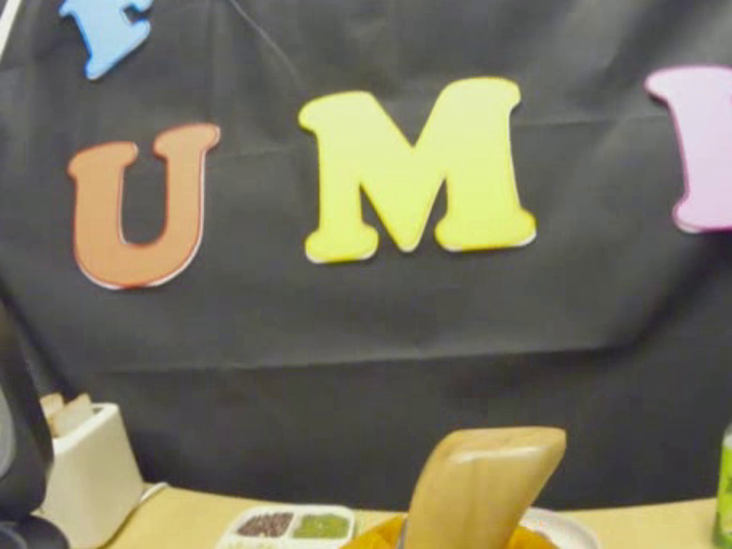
The offset in depth of point column 90, row 219 relative to point column 692, row 456 is 222 mm.
Measured point to point, point column 634, row 223 and point column 416, row 304 are 369 mm apart.
By my estimate, point column 647, row 459 is 688 mm from the camera.
Point column 634, row 223 is at a depth of 706 mm.
Point column 458, row 159 sits 796 mm from the camera.
The estimated depth of point column 519, row 81 from the camera is 768 mm.
Point column 416, row 304 appears at a camera distance of 803 mm.
